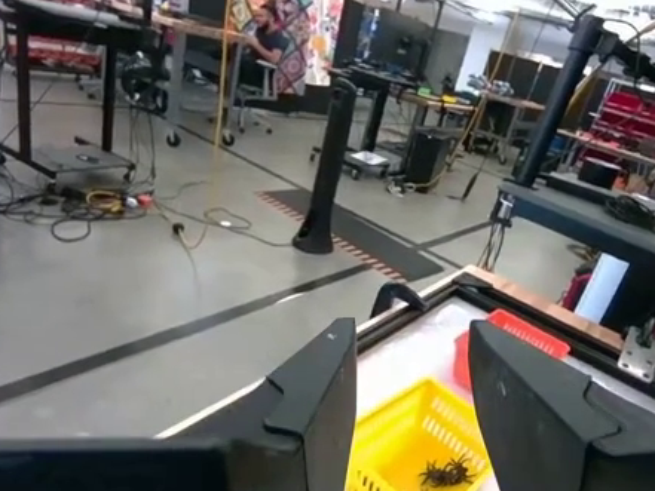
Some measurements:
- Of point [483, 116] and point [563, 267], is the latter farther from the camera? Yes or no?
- No.
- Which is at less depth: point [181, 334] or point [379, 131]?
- Point [181, 334].
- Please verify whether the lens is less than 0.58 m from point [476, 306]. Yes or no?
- No.
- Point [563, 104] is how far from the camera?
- 1.08 m.
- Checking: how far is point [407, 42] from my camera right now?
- 4.50 m.
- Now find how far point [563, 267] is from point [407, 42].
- 2.52 m.
